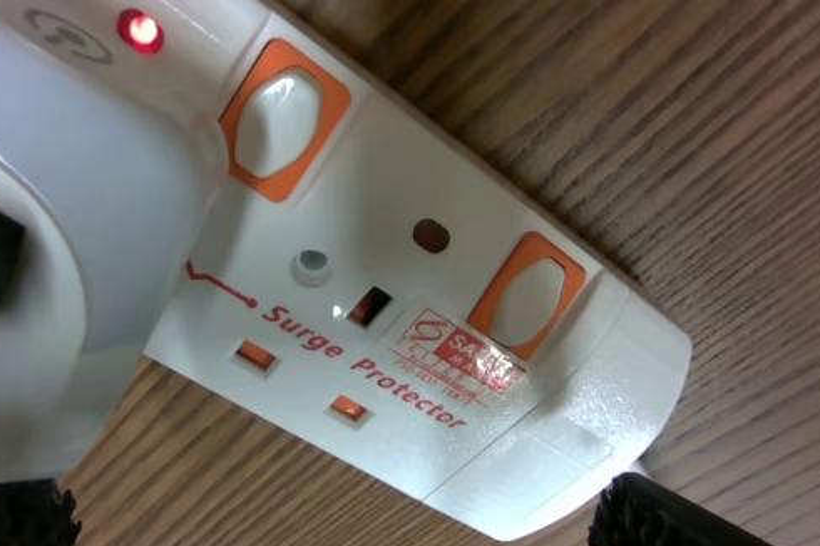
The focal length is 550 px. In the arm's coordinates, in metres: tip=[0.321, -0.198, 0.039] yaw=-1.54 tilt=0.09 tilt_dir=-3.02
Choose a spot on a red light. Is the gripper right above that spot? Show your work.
Red light: pixel (139, 27)
Going straight down, the gripper lands at: (343, 422)
Offset right in the image ≈ -0.029 m
Offset up in the image ≈ 0.073 m
Image right, in the arm's axes = (cos(yaw), sin(yaw)) = (cos(-1.54), sin(-1.54)) = (0.031, -1.000)
Image up, in the arm's axes = (-sin(yaw), cos(yaw)) = (1.000, 0.031)
Move = offset right * image right + offset up * image up = -0.029 * (0.031, -1.000) + 0.073 * (1.000, 0.031) = (0.072, 0.031) m
New position = tip + move = (0.321, -0.198) + (0.072, 0.031) = (0.393, -0.167) m
Length of the move = sqrt(0.072^2 + 0.031^2) = 0.078 m
Lined up (within 0.02 m)? 0.078 >= 0.02, so no
